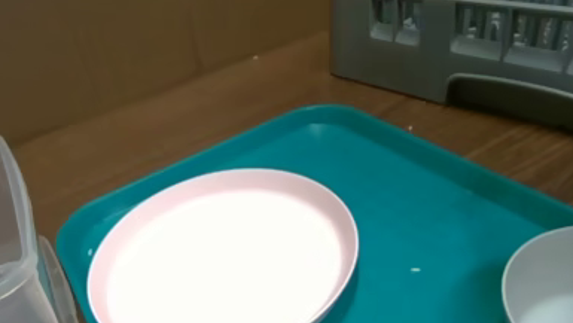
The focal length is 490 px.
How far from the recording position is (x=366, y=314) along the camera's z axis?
29.2cm

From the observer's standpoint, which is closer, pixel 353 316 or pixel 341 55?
pixel 353 316

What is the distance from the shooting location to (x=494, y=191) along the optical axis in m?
0.371

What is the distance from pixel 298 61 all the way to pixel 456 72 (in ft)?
0.767

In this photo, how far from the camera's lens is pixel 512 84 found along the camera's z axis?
45.2 centimetres

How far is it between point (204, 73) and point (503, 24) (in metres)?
0.379

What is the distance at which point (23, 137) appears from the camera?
1.856 feet

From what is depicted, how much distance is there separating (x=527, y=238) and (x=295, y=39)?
49.0cm

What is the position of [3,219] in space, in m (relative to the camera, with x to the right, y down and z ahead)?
(-0.218, 0.044, 0.358)

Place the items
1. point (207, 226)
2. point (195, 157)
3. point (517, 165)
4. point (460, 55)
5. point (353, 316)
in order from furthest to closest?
point (460, 55), point (195, 157), point (517, 165), point (207, 226), point (353, 316)

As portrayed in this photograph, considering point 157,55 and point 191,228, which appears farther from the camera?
point 157,55

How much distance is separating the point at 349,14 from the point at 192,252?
0.337 m

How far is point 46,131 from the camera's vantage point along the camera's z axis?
1.898 feet

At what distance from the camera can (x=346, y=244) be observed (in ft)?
1.086

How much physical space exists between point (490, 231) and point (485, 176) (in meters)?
0.053

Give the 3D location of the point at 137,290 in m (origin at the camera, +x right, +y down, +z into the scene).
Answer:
(-0.103, 0.089, 0.322)

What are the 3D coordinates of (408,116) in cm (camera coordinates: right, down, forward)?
(12.2, -4.4, 50.0)

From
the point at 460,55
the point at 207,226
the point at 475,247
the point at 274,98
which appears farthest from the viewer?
the point at 274,98

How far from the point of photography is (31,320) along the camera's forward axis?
0.215m

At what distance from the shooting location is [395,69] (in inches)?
21.23

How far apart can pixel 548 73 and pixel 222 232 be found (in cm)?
30.5

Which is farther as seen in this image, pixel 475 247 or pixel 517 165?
pixel 517 165

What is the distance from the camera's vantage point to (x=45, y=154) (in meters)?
0.531
